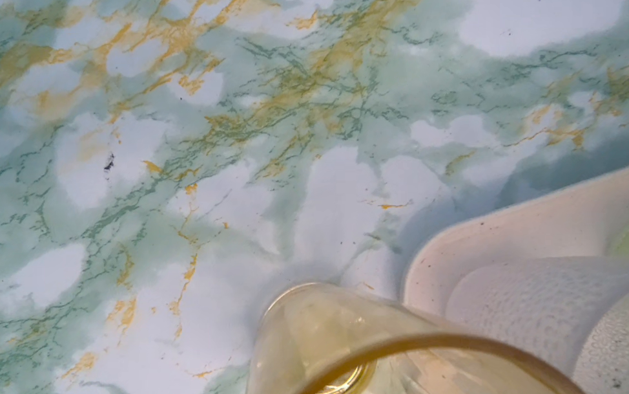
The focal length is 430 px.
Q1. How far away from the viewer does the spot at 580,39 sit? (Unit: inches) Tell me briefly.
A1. Maybe 9.9 inches.

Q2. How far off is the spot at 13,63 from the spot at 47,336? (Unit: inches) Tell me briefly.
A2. Somewhere around 5.1 inches.

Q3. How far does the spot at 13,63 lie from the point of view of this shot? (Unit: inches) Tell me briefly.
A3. Close to 7.8 inches.

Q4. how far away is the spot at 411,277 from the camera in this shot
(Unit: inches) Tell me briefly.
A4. Its depth is about 9.0 inches.

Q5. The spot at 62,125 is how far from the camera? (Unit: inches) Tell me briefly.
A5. About 8.0 inches from the camera.

